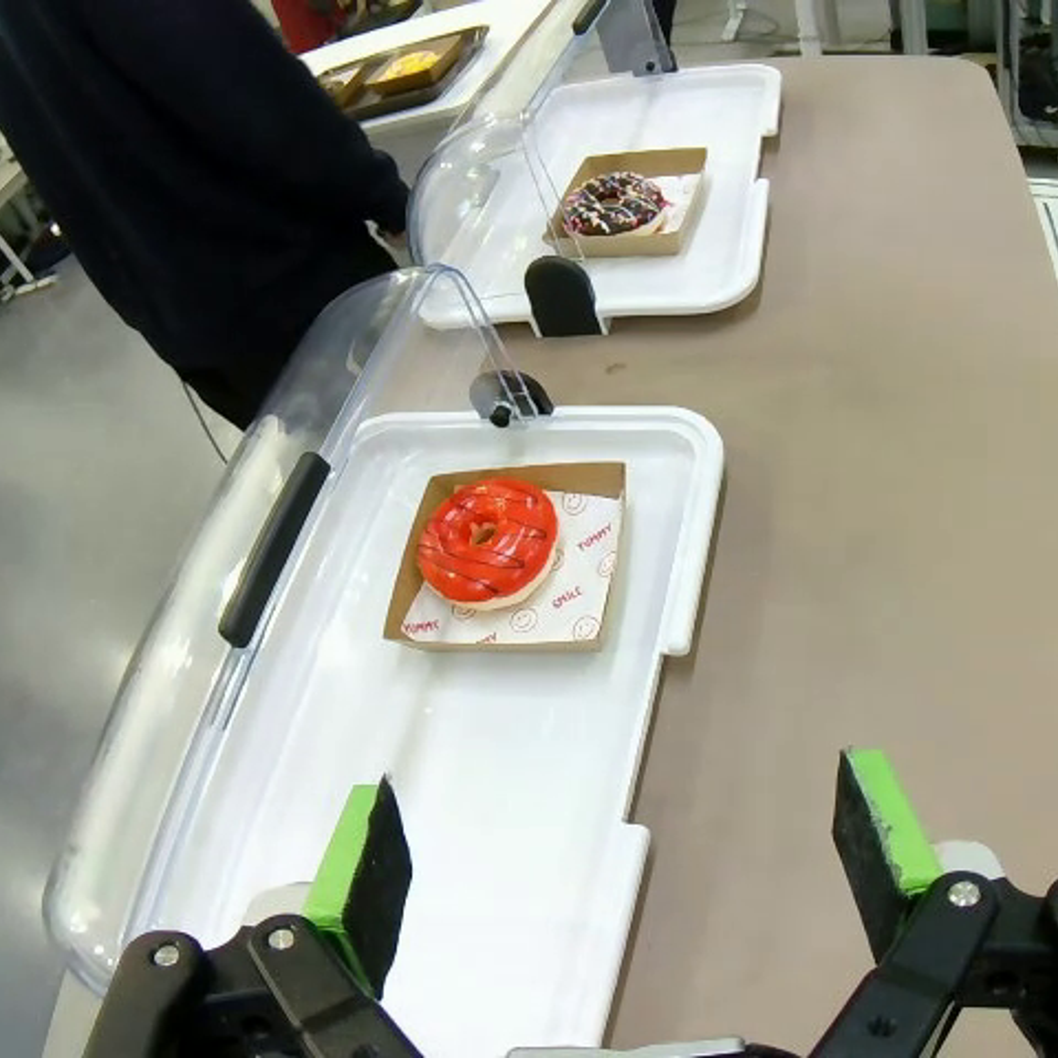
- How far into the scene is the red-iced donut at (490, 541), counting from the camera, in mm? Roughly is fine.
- Around 499 millimetres
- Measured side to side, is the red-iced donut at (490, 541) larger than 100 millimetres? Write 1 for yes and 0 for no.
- 0
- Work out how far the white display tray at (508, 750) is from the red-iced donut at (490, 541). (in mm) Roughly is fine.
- Around 132 millimetres
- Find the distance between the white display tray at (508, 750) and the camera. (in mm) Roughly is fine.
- Around 450 millimetres
